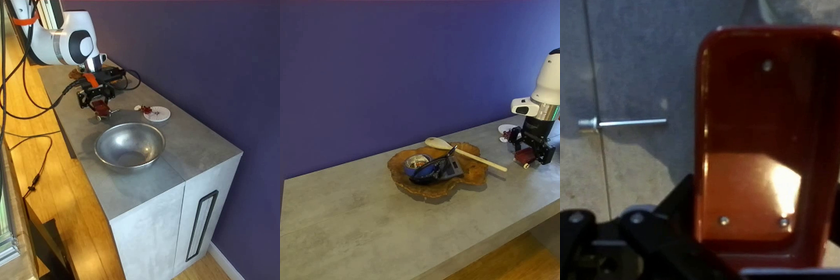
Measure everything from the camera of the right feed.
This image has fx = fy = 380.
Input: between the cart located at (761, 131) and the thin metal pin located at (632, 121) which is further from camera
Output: thin metal pin
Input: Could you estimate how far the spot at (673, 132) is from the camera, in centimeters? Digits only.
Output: 17.0
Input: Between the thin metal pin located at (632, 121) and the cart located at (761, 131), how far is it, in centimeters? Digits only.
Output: 5.8
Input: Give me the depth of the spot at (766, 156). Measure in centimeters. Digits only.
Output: 14.8
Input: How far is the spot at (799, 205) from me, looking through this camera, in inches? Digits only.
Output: 6.2
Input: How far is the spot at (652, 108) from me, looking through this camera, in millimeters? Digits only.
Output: 166
